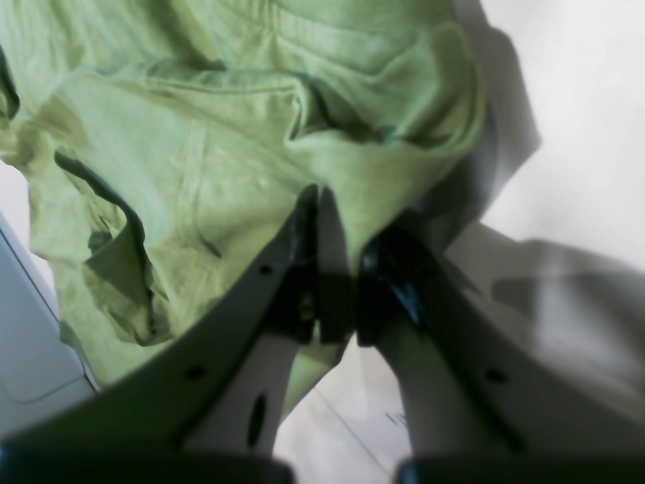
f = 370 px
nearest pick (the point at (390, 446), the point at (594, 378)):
The point at (594, 378)
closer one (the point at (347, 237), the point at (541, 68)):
The point at (541, 68)
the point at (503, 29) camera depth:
7.3 cm
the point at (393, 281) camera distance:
8.4 cm
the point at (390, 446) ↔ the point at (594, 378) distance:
8.8 cm
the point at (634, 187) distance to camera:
6.6 cm
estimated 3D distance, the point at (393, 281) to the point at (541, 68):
5.3 cm
